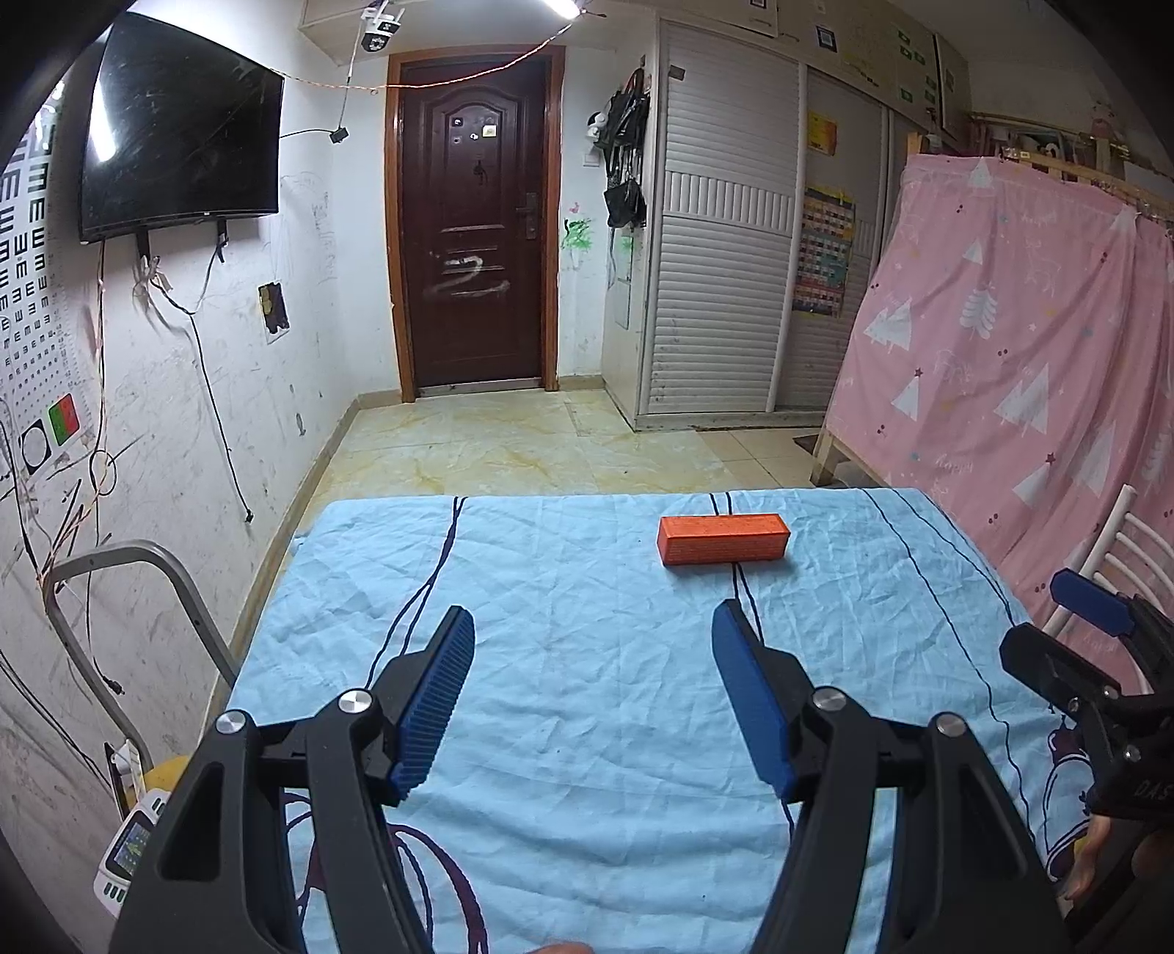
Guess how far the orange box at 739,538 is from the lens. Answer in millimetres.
290 millimetres
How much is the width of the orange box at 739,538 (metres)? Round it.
0.03 metres
